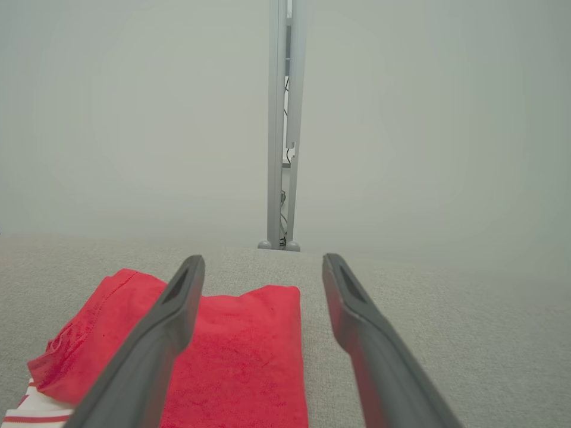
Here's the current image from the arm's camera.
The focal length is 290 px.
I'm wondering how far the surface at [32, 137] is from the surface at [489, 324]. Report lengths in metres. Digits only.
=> 1.095
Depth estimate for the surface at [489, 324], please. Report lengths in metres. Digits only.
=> 0.321
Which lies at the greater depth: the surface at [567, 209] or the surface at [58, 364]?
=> surface at [567, 209]
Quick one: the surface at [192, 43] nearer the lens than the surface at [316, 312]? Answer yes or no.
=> No.
